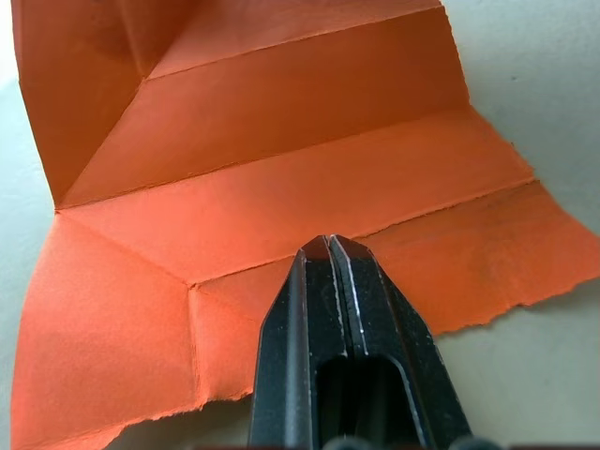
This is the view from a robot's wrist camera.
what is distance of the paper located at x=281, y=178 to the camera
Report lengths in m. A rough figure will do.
0.12 meters
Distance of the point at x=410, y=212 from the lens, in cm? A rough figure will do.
11 centimeters
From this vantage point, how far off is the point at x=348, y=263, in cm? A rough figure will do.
7 centimeters
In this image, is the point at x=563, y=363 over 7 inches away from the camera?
nope
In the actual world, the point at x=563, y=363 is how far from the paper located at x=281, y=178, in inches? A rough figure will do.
4 inches
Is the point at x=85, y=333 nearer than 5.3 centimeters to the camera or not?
nope
